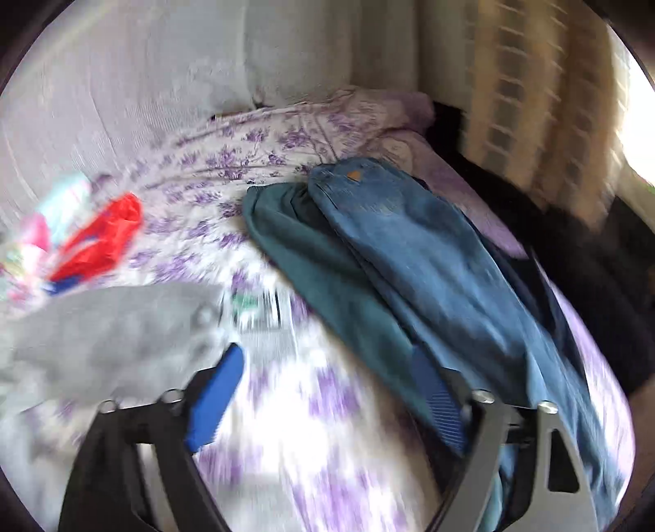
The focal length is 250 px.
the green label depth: 247mm
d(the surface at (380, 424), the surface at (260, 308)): 155mm
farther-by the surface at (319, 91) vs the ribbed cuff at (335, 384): not visible
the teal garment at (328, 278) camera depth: 255mm
